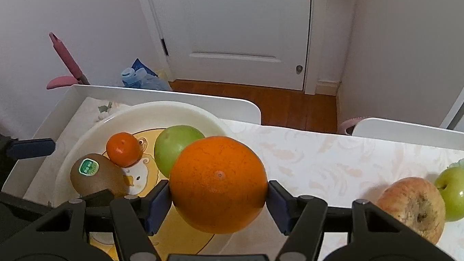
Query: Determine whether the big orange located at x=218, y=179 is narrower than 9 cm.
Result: Yes.
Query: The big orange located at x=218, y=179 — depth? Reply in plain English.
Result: The camera is 11.8 cm from the big orange located at x=218, y=179.
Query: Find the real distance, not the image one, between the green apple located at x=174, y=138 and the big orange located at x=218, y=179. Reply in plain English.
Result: The distance is about 10.9 cm.
